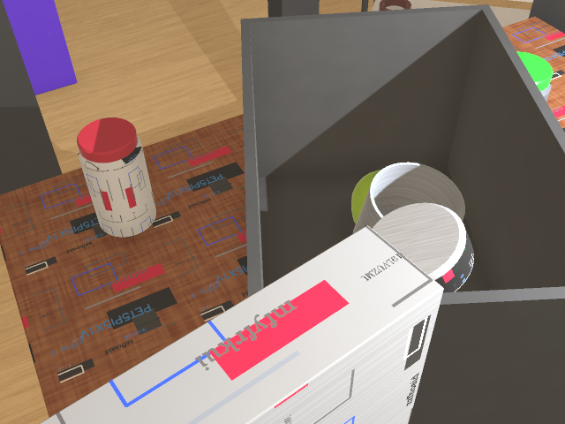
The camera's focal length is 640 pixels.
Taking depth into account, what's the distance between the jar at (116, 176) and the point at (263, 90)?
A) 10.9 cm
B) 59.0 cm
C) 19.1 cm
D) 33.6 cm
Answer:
C)
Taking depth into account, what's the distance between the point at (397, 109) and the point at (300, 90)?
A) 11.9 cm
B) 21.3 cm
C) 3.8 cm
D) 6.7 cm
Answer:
A)
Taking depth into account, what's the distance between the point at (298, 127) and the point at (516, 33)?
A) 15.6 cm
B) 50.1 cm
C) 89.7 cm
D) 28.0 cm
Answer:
B)
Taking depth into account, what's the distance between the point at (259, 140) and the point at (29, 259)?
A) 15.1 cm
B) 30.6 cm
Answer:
B)
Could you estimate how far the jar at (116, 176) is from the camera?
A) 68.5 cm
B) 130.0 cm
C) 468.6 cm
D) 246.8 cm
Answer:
A)
